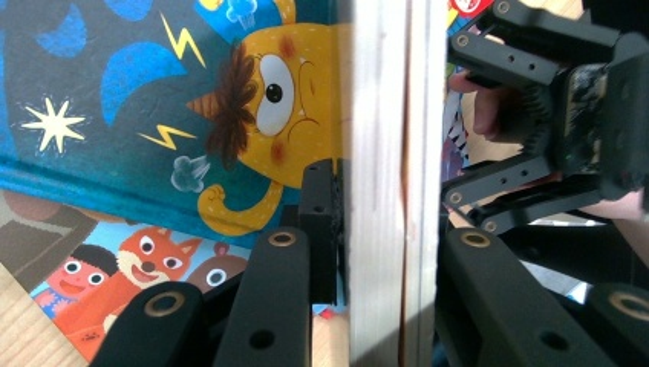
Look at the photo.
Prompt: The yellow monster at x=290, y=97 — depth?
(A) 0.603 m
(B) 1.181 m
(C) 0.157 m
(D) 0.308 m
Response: C

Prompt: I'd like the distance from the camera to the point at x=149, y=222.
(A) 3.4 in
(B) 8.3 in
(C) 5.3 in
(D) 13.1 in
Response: C

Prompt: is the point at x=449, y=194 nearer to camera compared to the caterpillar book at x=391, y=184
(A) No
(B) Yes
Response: A

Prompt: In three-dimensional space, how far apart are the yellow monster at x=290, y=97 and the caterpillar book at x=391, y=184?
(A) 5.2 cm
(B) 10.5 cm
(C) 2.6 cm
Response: B

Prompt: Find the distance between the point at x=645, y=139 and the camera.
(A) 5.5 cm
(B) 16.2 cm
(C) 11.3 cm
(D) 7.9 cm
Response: C

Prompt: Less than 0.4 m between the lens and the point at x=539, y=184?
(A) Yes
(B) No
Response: A

